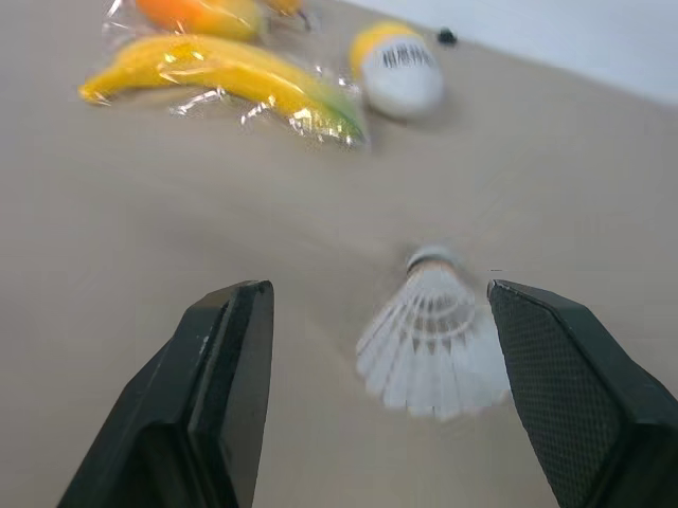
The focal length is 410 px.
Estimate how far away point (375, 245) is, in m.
0.224
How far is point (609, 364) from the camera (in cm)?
6.4
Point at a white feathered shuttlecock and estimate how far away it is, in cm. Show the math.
Pixel: (429, 351)
Edges: (393, 298), (466, 412)
Size in pixels = sqrt((466 - 393)**2 + (412 - 298)**2) = 135 px
True size ~ 6.2 cm
Depth = focal length * true size / size in pixels = 410 * 6.2 / 135 = 18.8 cm
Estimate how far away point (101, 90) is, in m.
0.282
